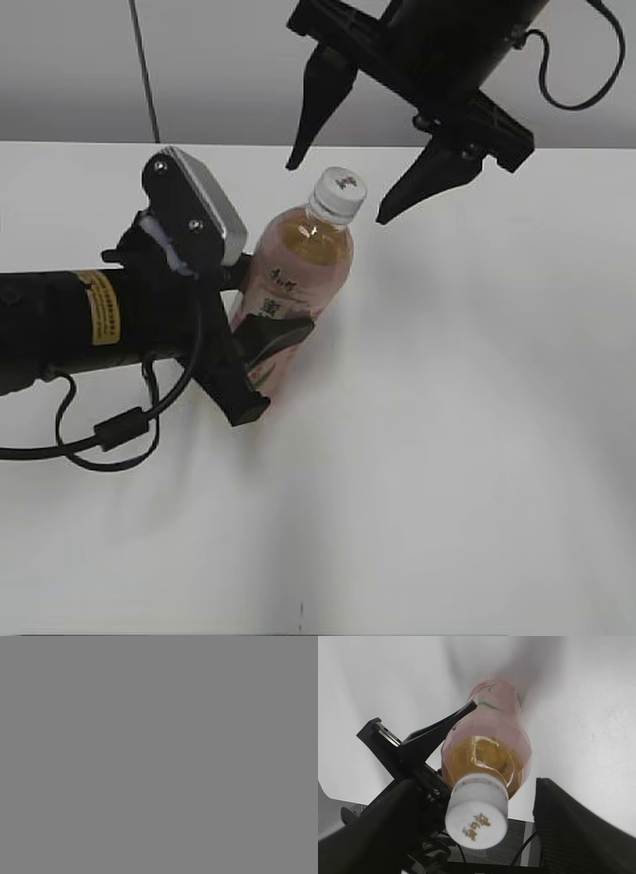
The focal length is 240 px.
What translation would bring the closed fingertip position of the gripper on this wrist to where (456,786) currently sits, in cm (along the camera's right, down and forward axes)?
(-1.1, -0.4, 1.1)

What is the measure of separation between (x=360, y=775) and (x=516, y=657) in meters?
0.472

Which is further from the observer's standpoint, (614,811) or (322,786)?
(322,786)

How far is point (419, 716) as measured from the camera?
1.380 feet

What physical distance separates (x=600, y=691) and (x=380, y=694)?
363 mm

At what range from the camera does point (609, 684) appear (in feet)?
0.851

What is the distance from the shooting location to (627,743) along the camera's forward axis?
0.268 meters

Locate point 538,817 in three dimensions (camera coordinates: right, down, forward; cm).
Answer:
(2.8, 3.3, 11.3)

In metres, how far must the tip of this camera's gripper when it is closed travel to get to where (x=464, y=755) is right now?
0.033

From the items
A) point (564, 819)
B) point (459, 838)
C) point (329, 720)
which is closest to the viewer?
point (564, 819)

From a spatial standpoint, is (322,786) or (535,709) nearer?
(535,709)

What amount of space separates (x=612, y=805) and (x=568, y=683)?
0.155 m

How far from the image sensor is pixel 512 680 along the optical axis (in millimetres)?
317

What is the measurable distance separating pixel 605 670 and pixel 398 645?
0.298 metres

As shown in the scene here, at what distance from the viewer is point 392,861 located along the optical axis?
9.0 centimetres

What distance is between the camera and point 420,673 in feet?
1.254

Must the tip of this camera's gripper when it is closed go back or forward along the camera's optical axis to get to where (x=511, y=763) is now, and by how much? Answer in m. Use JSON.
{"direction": "forward", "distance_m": 0.027}

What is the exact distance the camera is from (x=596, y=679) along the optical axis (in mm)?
265

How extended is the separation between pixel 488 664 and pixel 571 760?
0.163 metres

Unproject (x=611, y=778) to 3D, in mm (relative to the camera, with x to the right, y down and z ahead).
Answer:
(156, 38, 288)

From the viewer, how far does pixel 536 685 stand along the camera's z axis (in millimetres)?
305

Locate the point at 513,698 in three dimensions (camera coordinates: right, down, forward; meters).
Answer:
(0.039, -0.053, 0.271)

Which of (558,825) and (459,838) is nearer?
(558,825)

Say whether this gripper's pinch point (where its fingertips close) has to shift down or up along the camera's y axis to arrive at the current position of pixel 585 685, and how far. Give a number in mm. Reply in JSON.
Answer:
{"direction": "up", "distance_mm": 93}

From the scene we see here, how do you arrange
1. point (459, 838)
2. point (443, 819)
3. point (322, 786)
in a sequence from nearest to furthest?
1. point (459, 838)
2. point (443, 819)
3. point (322, 786)

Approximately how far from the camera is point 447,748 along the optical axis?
163 mm
